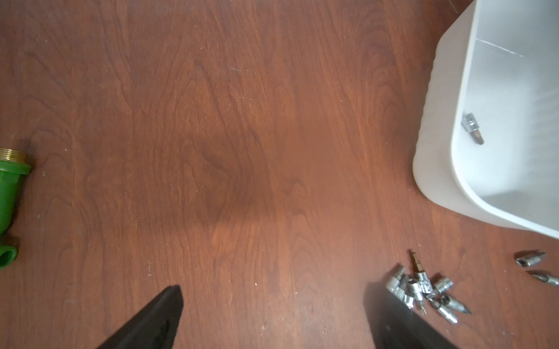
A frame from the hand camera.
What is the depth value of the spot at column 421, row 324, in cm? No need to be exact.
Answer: 6 centimeters
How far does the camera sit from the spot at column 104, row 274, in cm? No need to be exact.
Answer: 20 centimeters
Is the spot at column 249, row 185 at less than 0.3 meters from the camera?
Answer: yes
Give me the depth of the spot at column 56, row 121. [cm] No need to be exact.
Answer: 22 centimeters
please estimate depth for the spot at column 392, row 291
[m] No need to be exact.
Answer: 0.21 meters
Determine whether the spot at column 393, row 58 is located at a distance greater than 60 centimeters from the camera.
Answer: no
